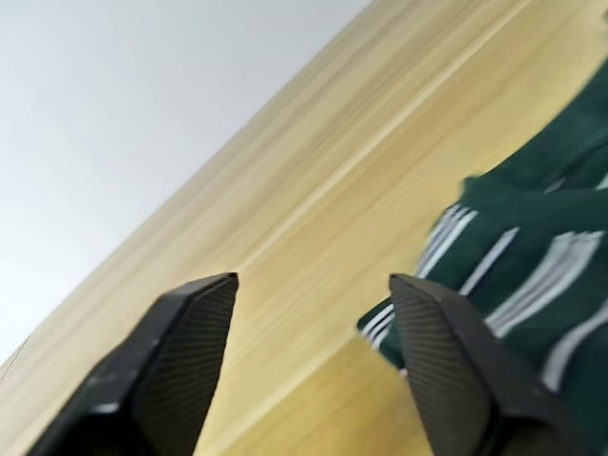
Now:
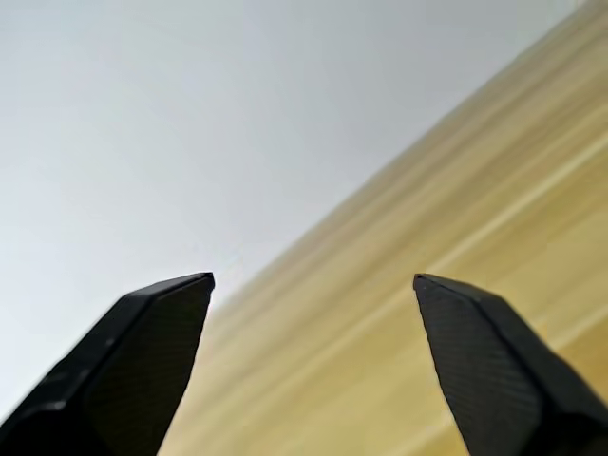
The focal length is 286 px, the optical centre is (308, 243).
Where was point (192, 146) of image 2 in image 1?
out of view
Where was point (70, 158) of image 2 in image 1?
out of view
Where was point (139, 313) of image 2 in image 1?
on the gripper
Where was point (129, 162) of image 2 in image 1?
out of view
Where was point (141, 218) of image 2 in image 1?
out of view
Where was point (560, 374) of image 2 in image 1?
on the gripper
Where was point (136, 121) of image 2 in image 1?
out of view
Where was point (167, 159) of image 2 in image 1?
out of view
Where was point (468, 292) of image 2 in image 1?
on the gripper
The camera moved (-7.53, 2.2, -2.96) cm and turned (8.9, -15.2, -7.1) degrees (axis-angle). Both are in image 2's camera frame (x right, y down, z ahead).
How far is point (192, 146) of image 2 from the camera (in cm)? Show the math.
In image 1: out of view, so can't triangulate
Depth by eye ~ 49.6 cm
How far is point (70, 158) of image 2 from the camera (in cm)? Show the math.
In image 1: out of view, so can't triangulate
Depth by eye ~ 48.6 cm
